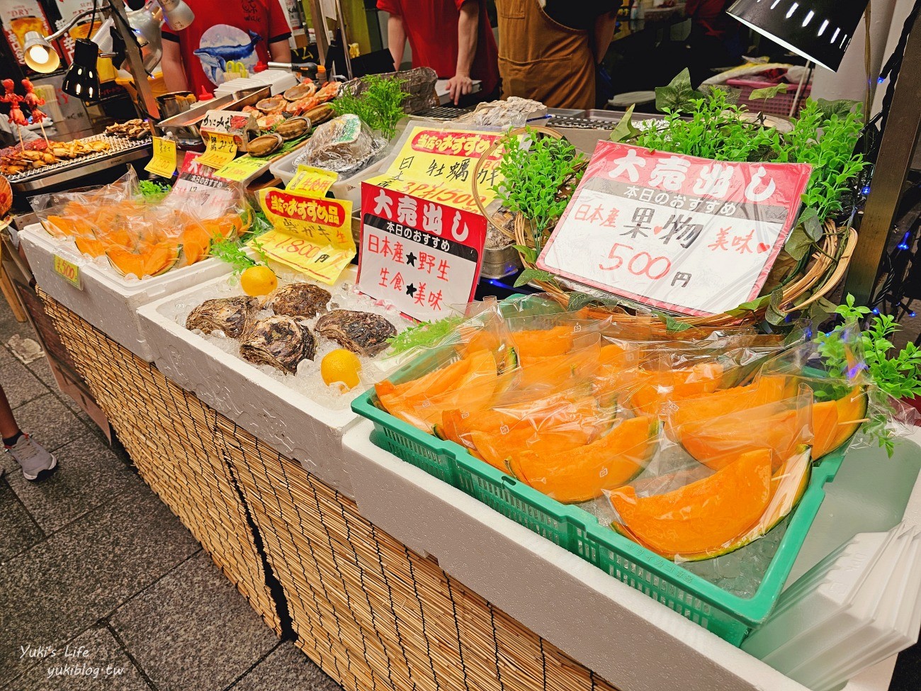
depth of the stainless steel tray at pixel (83, 164)
Report lengths in centimeters. -> around 212.2 cm
In this picture, how far from the camera is the white foam tray at pixel (249, 392) (centimeters)? -> around 112.4 cm
Estimate the distance between the camera and the orange melon slice at pixel (698, 509). Report lengths in centimeters. -> around 74.0 cm
